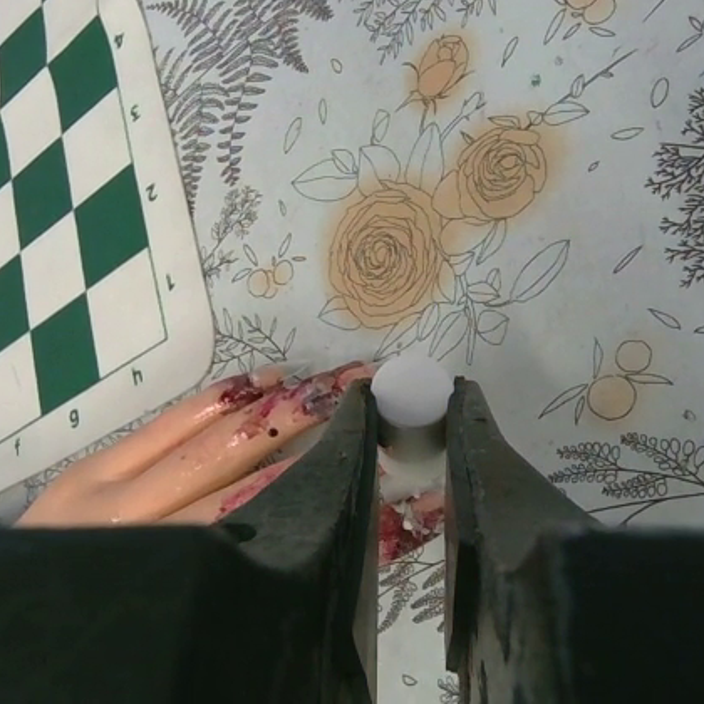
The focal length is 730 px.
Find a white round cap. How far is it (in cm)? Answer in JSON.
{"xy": [413, 386], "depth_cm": 13.5}
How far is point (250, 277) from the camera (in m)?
0.237
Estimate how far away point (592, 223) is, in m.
0.181
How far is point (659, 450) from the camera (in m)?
0.165
